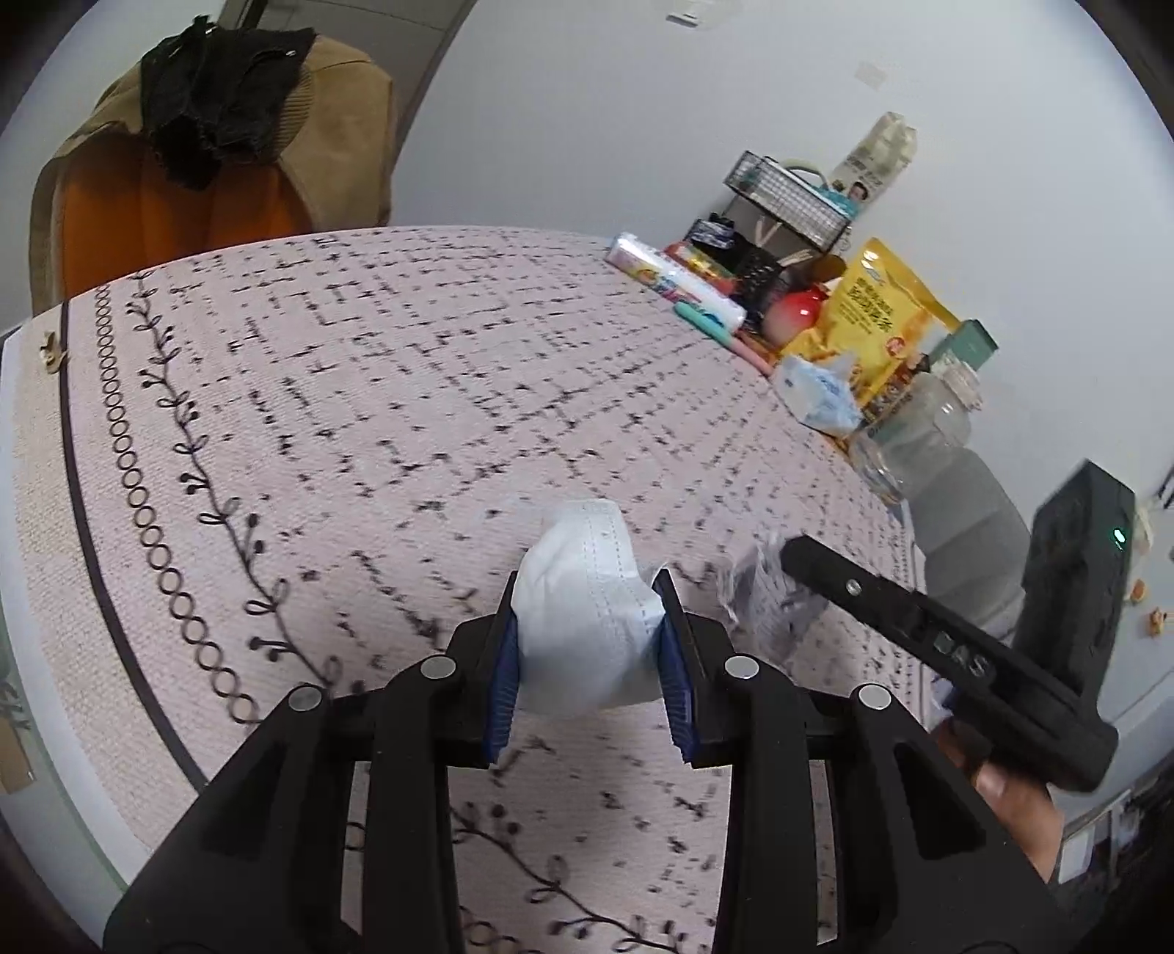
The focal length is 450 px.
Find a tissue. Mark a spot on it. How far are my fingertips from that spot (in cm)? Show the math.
Where the fingertips would meet: at (585, 588), depth ~ 13.1 cm
Tissue: at (588, 617), depth ~ 10.0 cm
Forward = object depth - fingertip depth = 10.0 - 13.1 = -3.1 cm
Right of the fingertips ~ 0.1 cm
Down from the fingertips ~ -0.1 cm
Total distance = sqrt(forward**2 + right**2 + down**2) = sqrt((-3.1)**2 + 0.1**2 + (-0.1)**2) = 3.1 cm
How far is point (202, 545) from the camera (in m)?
0.12
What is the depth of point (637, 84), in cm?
85.9
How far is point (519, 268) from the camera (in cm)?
41.1
